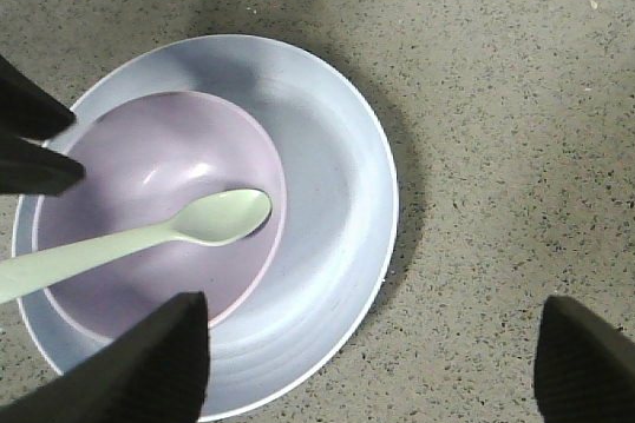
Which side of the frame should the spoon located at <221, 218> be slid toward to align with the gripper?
Right
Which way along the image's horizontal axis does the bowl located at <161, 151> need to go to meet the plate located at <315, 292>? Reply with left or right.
Right
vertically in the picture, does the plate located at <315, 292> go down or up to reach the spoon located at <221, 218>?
Up
